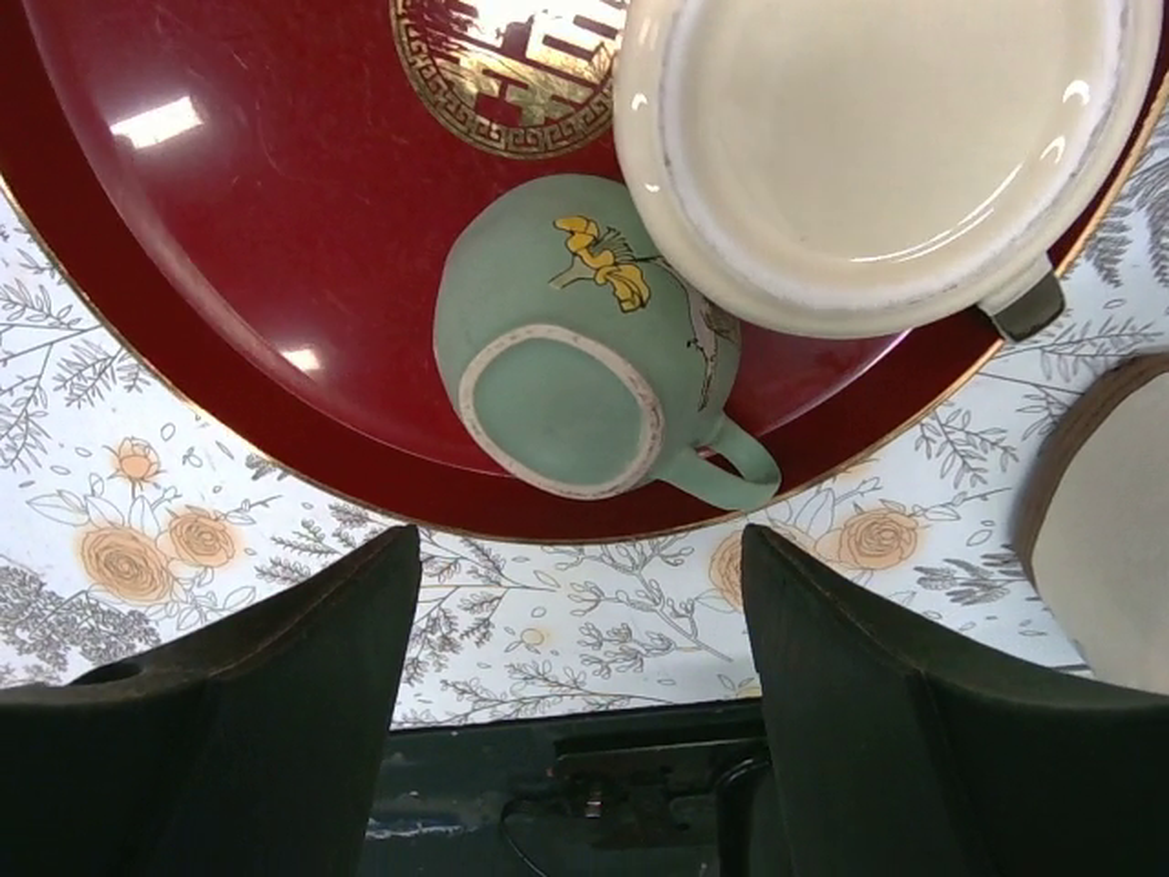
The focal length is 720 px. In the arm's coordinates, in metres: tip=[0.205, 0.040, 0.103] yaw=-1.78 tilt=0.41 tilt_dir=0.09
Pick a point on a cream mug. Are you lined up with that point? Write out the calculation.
Cream mug: pixel (850, 169)
Spot straight below the gripper: (595, 467)
Gap right in the picture: about 0.044 m
Gap up in the picture: about 0.073 m
Picture right, in the arm's axes = (cos(yaw), sin(yaw)) = (cos(-1.78), sin(-1.78)) = (-0.208, -0.978)
Picture up, in the arm's axes = (-sin(yaw), cos(yaw)) = (0.978, -0.208)
Move = gap right * picture right + gap up * picture up = 0.044 * (-0.208, -0.978) + 0.073 * (0.978, -0.208) = (0.062, -0.058) m
Goal = tip + move = (0.205, 0.040) + (0.062, -0.058) = (0.267, -0.018) m
Length of the move = sqrt(0.062^2 + (-0.058)^2) = 0.085 m
Lined up (within 0.02 m)? 0.085 >= 0.02, so no
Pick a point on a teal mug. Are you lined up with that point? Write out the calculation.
Teal mug: pixel (587, 366)
Spot straight below the gripper: (595, 467)
Gap right in the picture: about -0.002 m
Gap up in the picture: about 0.026 m
Picture right, in the arm's axes = (cos(yaw), sin(yaw)) = (cos(-1.78), sin(-1.78)) = (-0.208, -0.978)
Picture up, in the arm's axes = (-sin(yaw), cos(yaw)) = (0.978, -0.208)
Move = gap right * picture right + gap up * picture up = -0.002 * (-0.208, -0.978) + 0.026 * (0.978, -0.208) = (0.026, -0.003) m
Goal = tip + move = (0.205, 0.040) + (0.026, -0.003) = (0.231, 0.037) m
Length of the move = sqrt(0.026^2 + (-0.003)^2) = 0.026 m
Lined up (within 0.02 m)? 0.026 >= 0.02, so no
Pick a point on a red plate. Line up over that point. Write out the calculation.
Red plate: pixel (294, 159)
Spot straight below the gripper: (595, 467)
Gap right in the picture: about -0.096 m
Gap up in the picture: about 0.063 m
Picture right, in the arm's axes = (cos(yaw), sin(yaw)) = (cos(-1.78), sin(-1.78)) = (-0.208, -0.978)
Picture up, in the arm's axes = (-sin(yaw), cos(yaw)) = (0.978, -0.208)
Move = gap right * picture right + gap up * picture up = -0.096 * (-0.208, -0.978) + 0.063 * (0.978, -0.208) = (0.082, 0.081) m
Goal = tip + move = (0.205, 0.040) + (0.082, 0.081) = (0.287, 0.121) m
Length of the move = sqrt(0.082^2 + 0.081^2) = 0.115 m
Lined up to begin with (within 0.02 m)? 0.115 >= 0.02, so no
